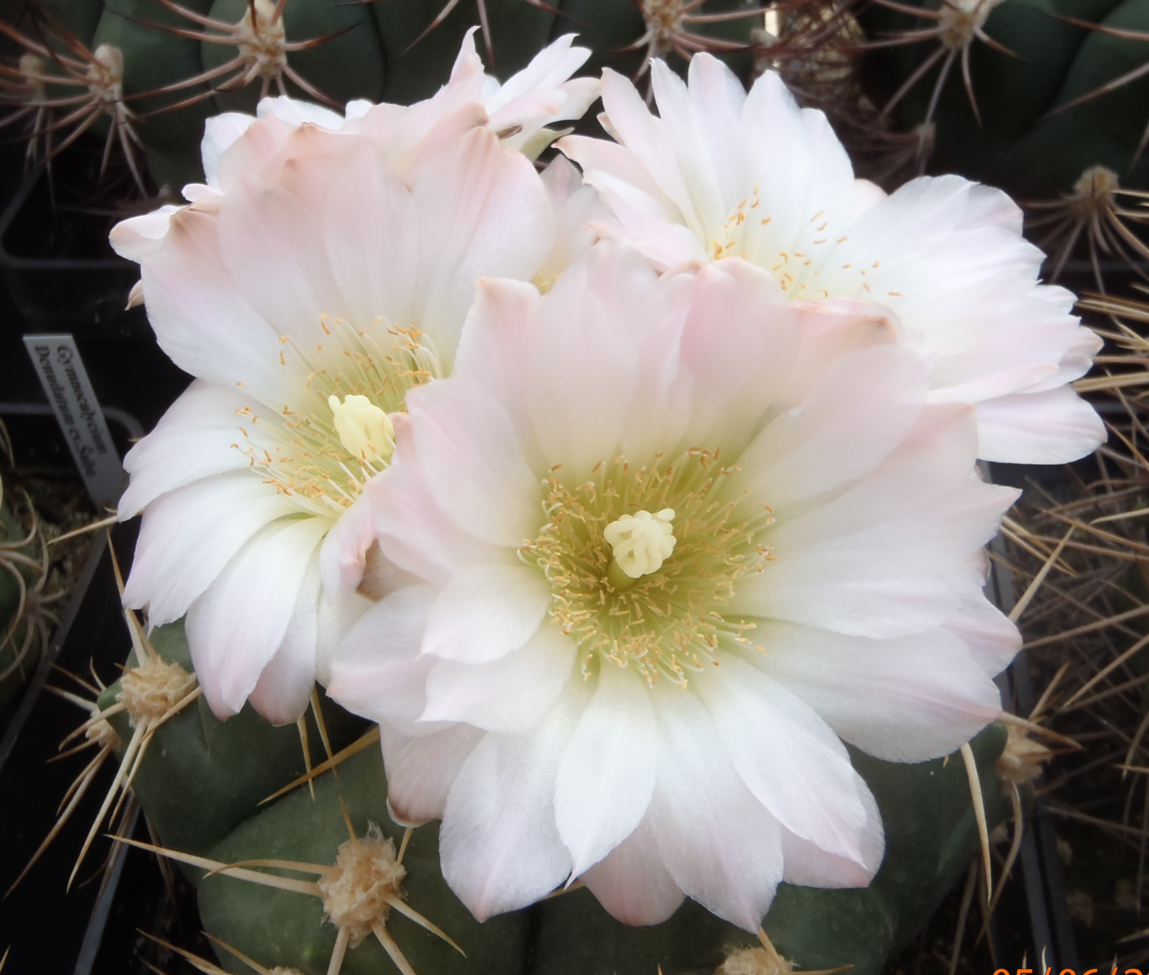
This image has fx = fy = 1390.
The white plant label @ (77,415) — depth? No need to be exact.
19 centimeters

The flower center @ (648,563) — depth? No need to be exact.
12 centimeters

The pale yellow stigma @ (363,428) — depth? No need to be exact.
12 centimeters

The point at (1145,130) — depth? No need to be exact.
18 centimeters

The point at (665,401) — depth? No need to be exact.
11 centimeters

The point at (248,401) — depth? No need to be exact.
12 centimeters

